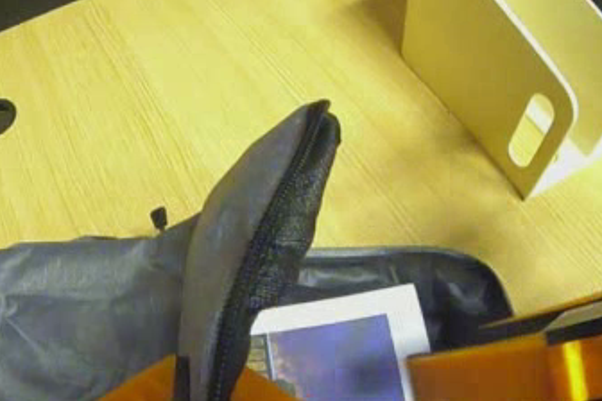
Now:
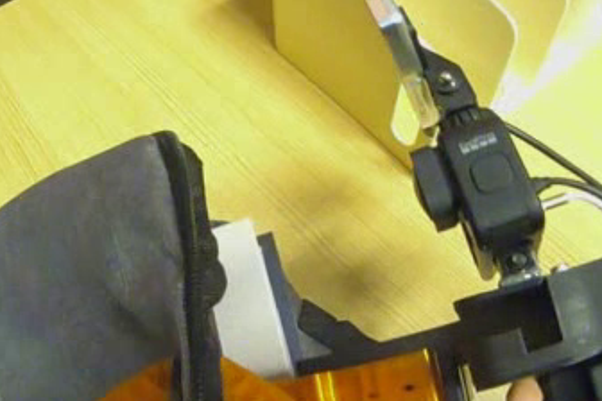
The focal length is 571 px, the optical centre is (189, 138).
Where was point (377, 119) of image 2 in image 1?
[493, 135]
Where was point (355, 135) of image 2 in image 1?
[469, 149]
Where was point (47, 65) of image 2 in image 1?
[177, 44]
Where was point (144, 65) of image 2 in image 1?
[272, 55]
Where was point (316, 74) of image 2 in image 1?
[437, 83]
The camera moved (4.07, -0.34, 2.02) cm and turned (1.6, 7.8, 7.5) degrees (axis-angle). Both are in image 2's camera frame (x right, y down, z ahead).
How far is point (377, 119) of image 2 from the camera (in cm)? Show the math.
Match in image 1: (493, 135)
Lens distortion: too large to triangulate
Depth by eye ≈ 48.3 cm
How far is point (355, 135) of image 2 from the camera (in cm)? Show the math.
Match in image 1: (469, 149)
Lens distortion: too large to triangulate
Depth by eye ≈ 50.8 cm
